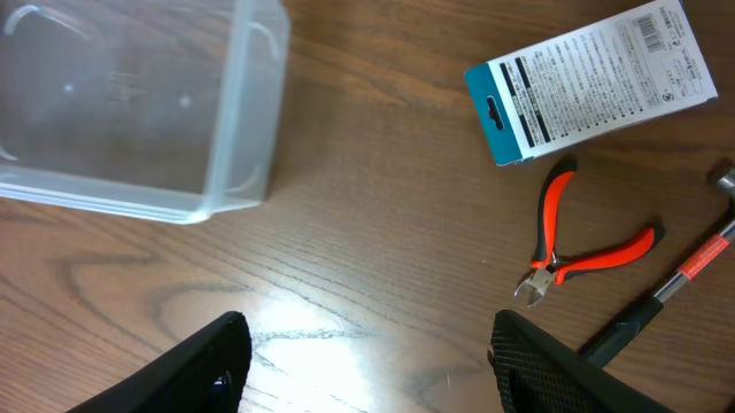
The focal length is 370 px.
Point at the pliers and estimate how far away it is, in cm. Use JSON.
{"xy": [555, 270], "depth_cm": 27.2}
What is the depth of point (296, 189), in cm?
30.6
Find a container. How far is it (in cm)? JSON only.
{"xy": [141, 79], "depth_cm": 32.8}
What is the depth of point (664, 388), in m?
0.263
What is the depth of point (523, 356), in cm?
7.5
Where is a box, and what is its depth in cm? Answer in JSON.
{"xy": [616, 73], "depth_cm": 25.1}
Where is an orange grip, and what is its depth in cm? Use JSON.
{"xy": [613, 258], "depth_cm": 26.2}
